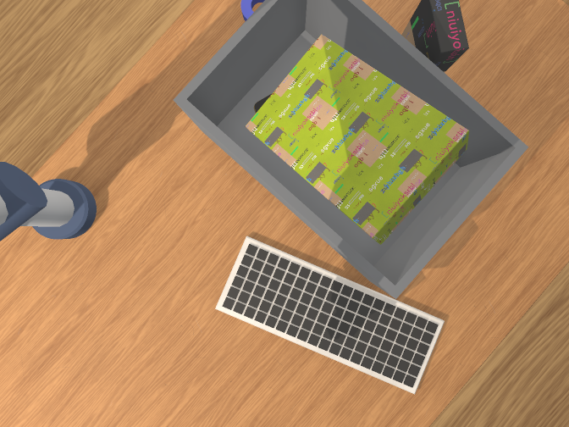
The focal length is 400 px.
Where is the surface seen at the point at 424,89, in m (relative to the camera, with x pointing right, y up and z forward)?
(0.197, 0.174, 0.550)

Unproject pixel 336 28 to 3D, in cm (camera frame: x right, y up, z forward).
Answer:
(7.9, 27.9, 59.6)

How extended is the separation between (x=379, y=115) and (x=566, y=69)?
45.5 centimetres

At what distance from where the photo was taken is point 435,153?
42.8 cm

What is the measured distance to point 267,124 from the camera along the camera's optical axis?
1.696 feet

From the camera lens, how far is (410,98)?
17.74 inches

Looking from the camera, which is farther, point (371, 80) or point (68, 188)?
point (68, 188)

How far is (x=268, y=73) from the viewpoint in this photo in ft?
2.232

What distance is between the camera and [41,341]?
2.213ft

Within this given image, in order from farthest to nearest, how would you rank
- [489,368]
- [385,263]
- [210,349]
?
[489,368], [210,349], [385,263]

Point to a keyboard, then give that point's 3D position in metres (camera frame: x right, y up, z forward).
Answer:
(330, 314), at (0.077, -0.167, 0.653)

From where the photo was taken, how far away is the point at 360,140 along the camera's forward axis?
0.464 m

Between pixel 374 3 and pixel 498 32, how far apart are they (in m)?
0.221

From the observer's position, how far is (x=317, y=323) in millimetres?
653

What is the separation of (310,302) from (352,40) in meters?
0.415

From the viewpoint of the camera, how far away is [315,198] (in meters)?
0.671

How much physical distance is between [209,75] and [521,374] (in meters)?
1.459

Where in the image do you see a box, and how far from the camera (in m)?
(358, 136), 0.466 m
